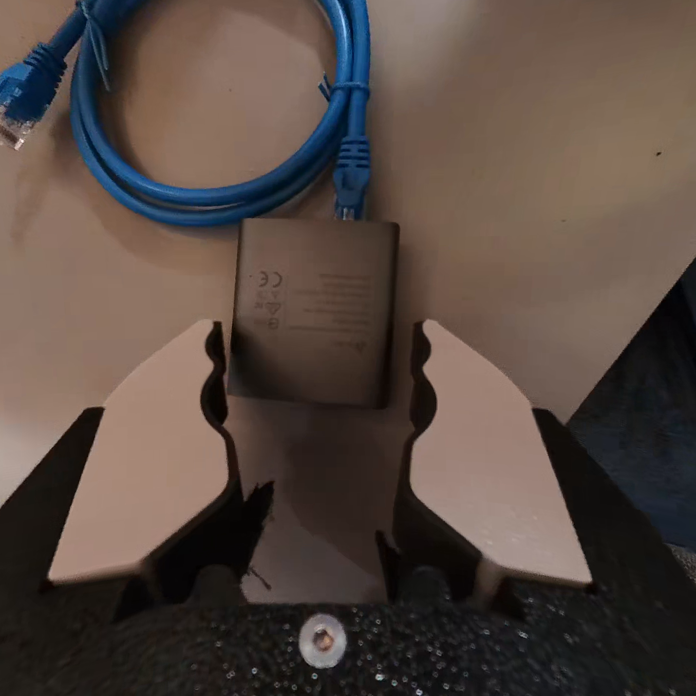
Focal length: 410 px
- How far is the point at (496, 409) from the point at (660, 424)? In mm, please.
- Just about 222 mm.
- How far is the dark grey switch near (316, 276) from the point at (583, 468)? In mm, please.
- Just about 87 mm.
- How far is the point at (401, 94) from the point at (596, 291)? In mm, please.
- Just about 98 mm.
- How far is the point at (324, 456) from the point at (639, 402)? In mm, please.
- Just about 211 mm.
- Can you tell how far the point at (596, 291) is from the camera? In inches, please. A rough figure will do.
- It's 6 in away.
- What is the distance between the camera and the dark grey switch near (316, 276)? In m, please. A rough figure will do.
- Close to 0.13 m.
